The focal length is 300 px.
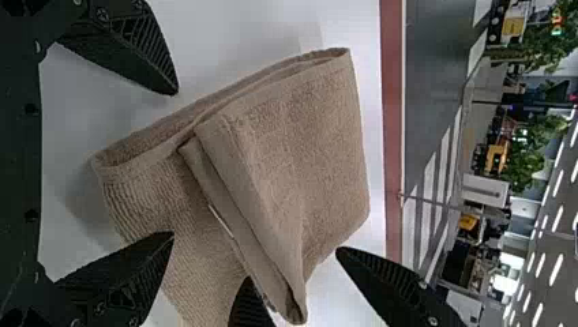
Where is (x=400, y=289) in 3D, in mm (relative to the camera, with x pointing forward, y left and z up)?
(197, -75, -86)

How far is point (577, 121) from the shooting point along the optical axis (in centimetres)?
742.5

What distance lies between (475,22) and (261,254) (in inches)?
266.28

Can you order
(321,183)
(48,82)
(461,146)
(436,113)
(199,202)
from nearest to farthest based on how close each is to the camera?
(48,82) < (199,202) < (321,183) < (436,113) < (461,146)

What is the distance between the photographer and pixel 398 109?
2939mm

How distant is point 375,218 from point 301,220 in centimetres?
32.5

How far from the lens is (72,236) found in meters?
0.170

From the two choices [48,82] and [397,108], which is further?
[397,108]

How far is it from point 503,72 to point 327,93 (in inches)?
390.56

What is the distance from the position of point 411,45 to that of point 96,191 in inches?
127.26

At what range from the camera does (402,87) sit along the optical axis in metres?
2.922

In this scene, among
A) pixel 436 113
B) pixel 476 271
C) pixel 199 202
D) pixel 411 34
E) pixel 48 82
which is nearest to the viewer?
pixel 48 82

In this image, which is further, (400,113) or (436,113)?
(436,113)

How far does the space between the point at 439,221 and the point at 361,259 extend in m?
6.660

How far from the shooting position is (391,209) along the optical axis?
3.402 metres

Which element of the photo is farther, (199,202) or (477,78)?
(477,78)

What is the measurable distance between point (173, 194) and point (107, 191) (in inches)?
1.39

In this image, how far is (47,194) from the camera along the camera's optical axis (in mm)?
158

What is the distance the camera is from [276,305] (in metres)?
0.217

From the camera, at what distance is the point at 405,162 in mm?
3480

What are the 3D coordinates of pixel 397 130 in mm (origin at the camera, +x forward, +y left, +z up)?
(3022, -1109, 331)

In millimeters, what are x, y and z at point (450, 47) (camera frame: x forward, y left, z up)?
(4211, -2321, 1661)

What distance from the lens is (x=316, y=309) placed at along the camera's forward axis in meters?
0.424
